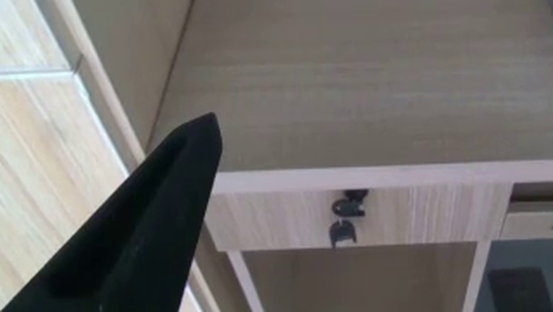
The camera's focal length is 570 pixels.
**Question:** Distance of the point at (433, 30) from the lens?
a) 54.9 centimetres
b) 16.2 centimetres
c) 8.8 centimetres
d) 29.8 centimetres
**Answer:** a)

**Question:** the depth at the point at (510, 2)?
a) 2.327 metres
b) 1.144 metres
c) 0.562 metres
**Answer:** c)

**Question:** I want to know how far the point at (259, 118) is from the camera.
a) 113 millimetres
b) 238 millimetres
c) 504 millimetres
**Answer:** c)

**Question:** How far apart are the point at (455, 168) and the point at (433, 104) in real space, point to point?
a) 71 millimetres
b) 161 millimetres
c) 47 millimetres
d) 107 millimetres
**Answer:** a)

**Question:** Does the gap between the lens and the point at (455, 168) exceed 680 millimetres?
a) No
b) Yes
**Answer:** a)

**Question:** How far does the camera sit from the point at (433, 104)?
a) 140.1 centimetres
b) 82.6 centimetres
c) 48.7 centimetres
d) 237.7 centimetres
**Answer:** c)

